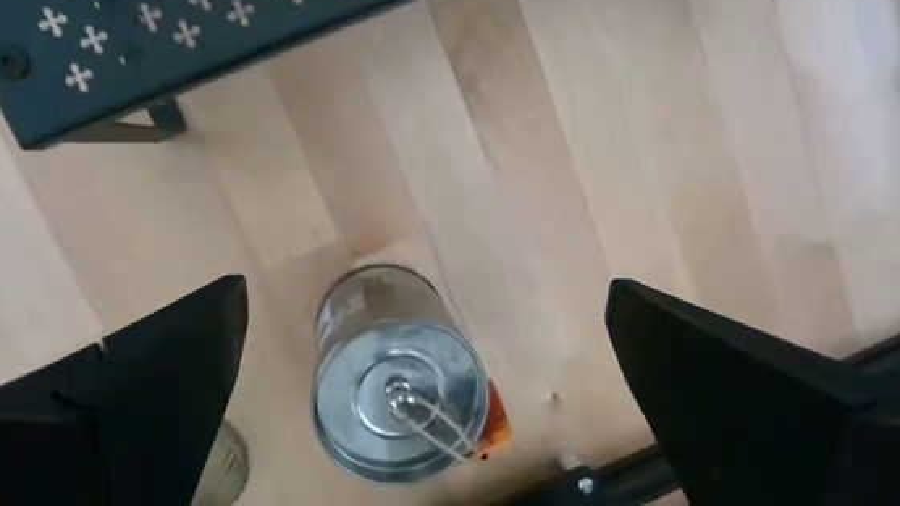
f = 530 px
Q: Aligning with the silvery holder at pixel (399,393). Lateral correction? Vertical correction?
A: Slide 0.2 inches left and 3.6 inches down.
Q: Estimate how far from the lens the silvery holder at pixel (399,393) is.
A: Approximately 8.7 inches.
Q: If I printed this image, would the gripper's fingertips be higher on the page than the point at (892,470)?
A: Yes.
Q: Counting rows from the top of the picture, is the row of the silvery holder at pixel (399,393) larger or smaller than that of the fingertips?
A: The row number is larger for the silvery holder at pixel (399,393).
